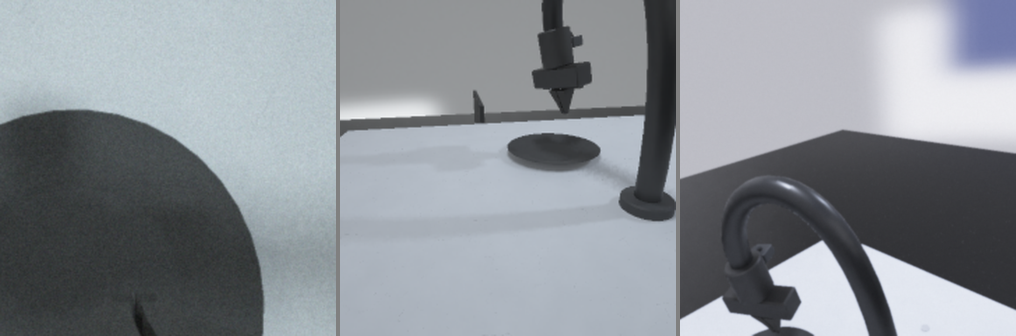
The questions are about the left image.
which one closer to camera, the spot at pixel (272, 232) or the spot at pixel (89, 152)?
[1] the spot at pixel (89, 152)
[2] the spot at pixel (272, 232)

1

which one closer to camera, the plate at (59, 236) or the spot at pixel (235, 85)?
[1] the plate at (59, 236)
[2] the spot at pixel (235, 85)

1

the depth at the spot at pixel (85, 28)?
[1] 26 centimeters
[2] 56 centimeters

1

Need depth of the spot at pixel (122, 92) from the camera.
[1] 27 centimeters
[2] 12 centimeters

1

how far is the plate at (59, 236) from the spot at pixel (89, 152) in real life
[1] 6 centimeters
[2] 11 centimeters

1

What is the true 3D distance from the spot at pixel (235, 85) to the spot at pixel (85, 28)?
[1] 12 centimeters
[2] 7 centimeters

1

